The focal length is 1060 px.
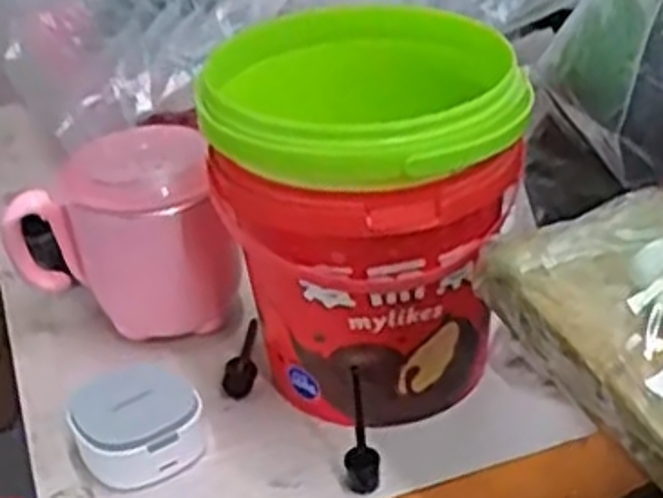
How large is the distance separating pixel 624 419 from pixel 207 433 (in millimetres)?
239

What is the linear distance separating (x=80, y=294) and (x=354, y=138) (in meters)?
0.242

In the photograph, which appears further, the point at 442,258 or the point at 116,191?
the point at 116,191

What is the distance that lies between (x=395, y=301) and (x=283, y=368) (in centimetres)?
7.3

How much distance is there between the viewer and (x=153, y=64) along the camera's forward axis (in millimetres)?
576

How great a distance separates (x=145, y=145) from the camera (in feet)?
1.668

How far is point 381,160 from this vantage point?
39.6 cm

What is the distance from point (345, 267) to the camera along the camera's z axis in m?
0.426

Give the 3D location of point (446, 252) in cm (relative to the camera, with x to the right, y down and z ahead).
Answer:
(4.7, 0.2, 42.8)

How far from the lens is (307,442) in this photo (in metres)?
0.471

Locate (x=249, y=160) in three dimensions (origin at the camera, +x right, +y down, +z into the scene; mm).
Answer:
(-32, -34, 419)

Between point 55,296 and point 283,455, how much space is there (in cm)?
17.2

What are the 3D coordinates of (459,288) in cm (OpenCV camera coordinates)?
(5.5, 1.7, 45.1)

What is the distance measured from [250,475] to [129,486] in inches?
2.06

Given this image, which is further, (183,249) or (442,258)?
(183,249)

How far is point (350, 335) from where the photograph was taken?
448 mm

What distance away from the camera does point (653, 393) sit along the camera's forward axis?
28.1 cm

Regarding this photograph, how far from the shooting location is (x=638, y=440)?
282 mm

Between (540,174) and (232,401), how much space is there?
0.601 feet

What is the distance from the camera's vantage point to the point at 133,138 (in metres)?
0.516
